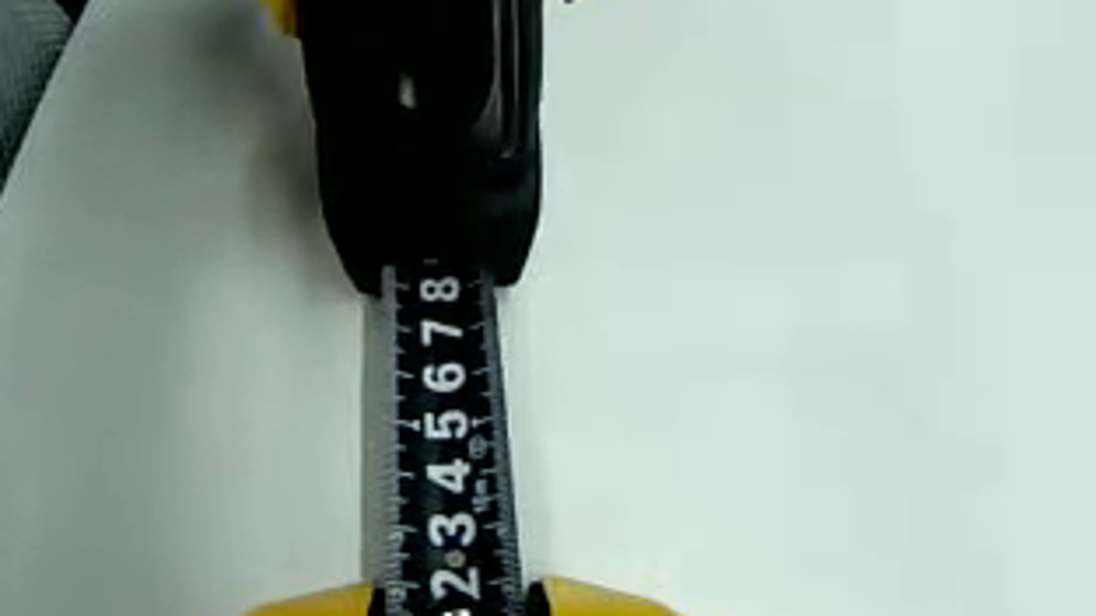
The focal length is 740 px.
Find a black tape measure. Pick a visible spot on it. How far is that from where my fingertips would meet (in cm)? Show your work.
Where the fingertips would meet: at (487, 575), depth ≈ 12.5 cm
Black tape measure: at (456, 589), depth ≈ 11.0 cm
Ahead = object depth - fingertip depth = 11.0 - 12.5 = -1.5 cm
Right of the fingertips ≈ -0.5 cm
Down from the fingertips ≈ -0.5 cm
Distance = √(ahead² + right² + down²) = √((-1.5)² + (-0.5)² + (-0.5)²) = 1.7 cm
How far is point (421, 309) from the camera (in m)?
0.15
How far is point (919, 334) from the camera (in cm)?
15.6
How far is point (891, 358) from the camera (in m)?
0.15
